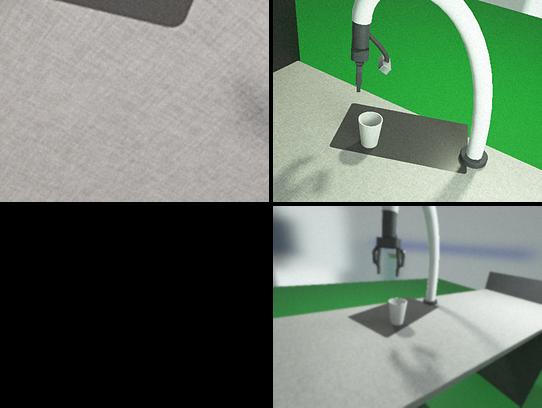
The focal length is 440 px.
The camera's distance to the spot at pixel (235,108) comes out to 35.4 cm.
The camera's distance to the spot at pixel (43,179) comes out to 39.5 cm.
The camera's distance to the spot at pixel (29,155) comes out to 37.6 cm.
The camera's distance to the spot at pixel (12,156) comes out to 37.6 cm.
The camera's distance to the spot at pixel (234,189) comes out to 41.4 cm.
